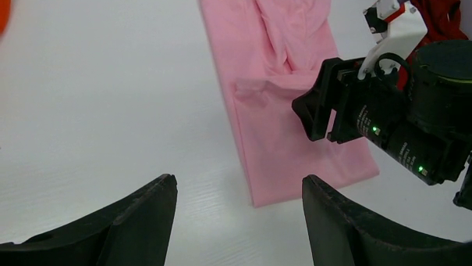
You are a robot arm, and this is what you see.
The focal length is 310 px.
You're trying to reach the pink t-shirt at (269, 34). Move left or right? Hmm, right.
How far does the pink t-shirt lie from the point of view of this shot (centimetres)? About 49.4 centimeters.
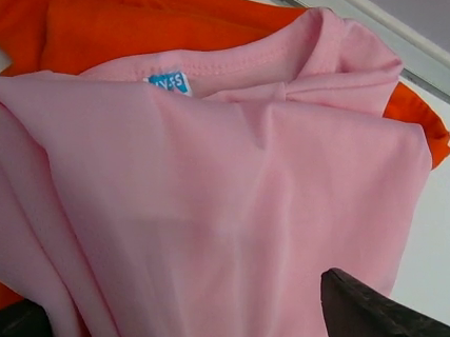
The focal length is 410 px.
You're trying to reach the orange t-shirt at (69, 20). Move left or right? Hmm, left.
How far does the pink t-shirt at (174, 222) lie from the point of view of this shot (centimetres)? About 14.9 centimeters.
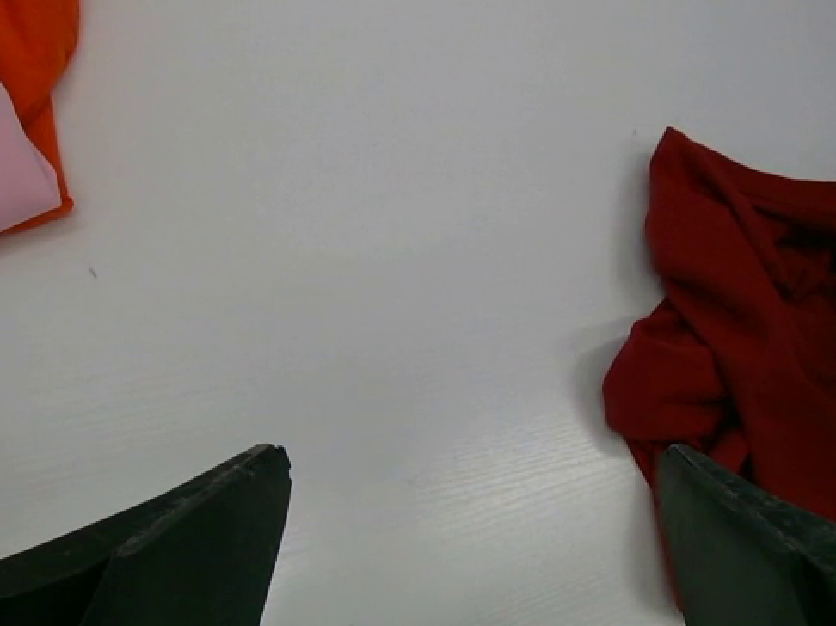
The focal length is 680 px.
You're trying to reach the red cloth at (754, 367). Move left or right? Hmm, right.
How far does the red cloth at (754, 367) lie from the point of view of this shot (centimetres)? About 39.2 centimeters.
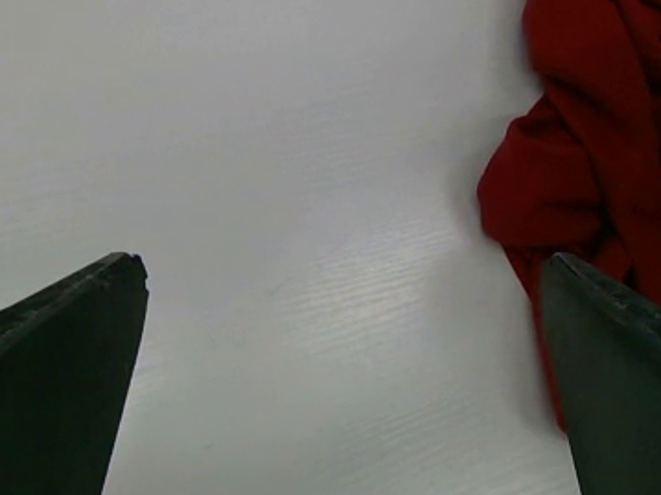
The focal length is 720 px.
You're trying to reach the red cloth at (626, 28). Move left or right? Hmm, right.
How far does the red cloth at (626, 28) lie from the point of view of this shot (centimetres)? About 42.6 centimeters.
